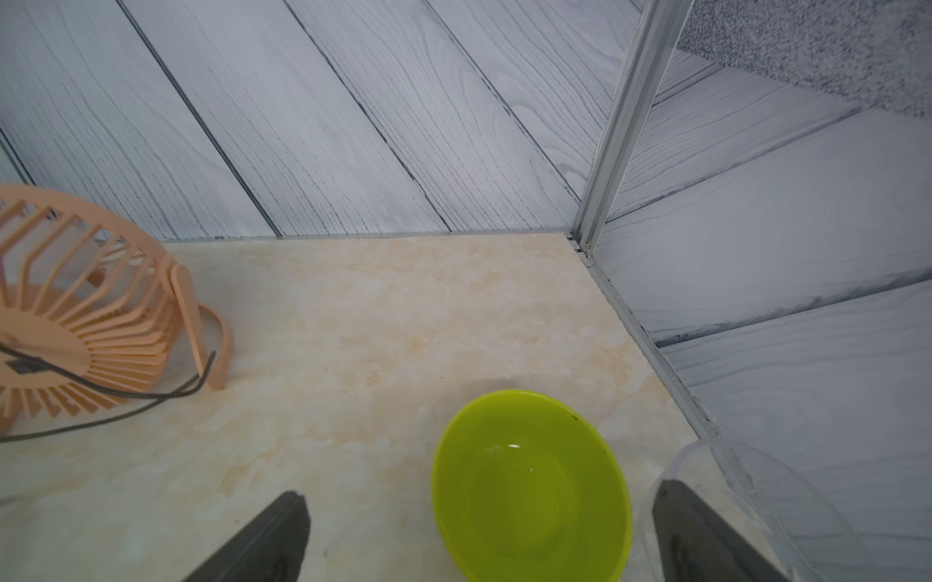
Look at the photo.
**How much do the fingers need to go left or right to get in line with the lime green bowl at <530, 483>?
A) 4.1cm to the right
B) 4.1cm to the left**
A

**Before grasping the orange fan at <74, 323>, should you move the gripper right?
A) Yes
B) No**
B

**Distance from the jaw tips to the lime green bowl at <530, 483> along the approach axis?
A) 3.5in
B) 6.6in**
A

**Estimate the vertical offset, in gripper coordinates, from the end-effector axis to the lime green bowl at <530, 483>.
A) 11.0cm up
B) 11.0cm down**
B

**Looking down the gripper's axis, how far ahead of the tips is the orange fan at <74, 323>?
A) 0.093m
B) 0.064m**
A

